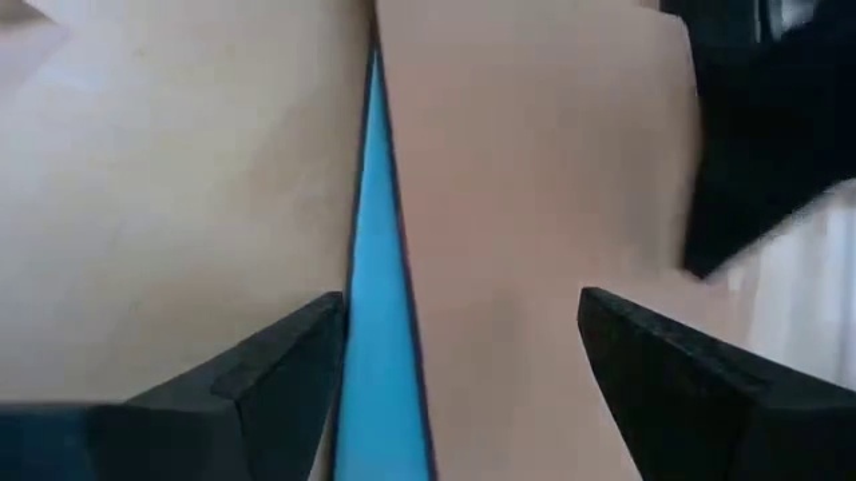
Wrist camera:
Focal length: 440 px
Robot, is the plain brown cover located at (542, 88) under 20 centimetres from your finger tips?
yes
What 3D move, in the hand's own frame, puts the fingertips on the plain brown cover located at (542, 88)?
right: 3.1 centimetres; up: 5.2 centimetres; forward: 7.3 centimetres
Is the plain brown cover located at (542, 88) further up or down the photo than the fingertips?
up
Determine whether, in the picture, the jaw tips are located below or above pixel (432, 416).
above
